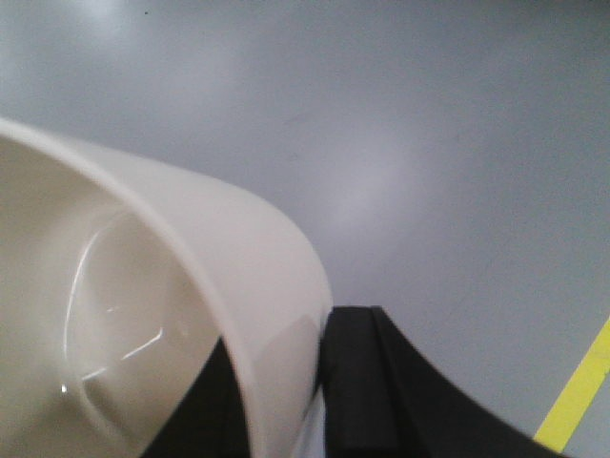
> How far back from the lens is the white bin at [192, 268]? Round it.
Close to 8 cm.
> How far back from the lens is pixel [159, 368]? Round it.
Close to 16 cm.
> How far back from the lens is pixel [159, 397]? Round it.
Close to 16 cm.
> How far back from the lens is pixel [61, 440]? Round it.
Close to 15 cm.
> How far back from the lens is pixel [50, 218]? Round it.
Close to 15 cm.
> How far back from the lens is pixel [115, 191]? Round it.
Close to 8 cm.
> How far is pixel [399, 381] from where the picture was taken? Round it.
Around 9 cm.
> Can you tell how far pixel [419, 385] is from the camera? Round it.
8 cm or so.
